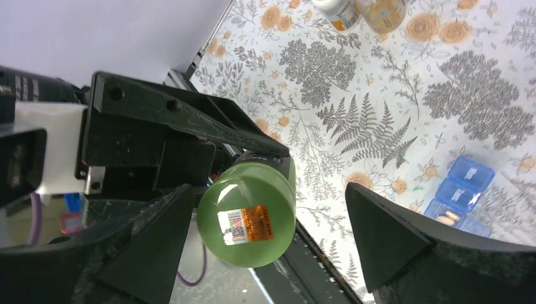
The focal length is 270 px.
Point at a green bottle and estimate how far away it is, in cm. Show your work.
Position in the image: (246, 210)
Endpoints: (199, 204), (294, 214)
Size in pixels = √((294 - 199)² + (214 - 204)²) = 96 px
Actual size ≈ 4.8 cm
Distance from the camera = focal length × actual size / size in pixels = 270 × 4.8 / 96 = 13.5 cm
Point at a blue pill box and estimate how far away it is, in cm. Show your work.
Position in the image: (469, 173)
Endpoints: (465, 187), (477, 162)
Size in pixels = √((477 - 465)² + (187 - 162)²) = 28 px
Actual size ≈ 3.2 cm
Distance from the camera = focal length × actual size / size in pixels = 270 × 3.2 / 28 = 30.9 cm
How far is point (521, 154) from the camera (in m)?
0.305
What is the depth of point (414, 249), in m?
0.079
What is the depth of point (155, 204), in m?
0.109
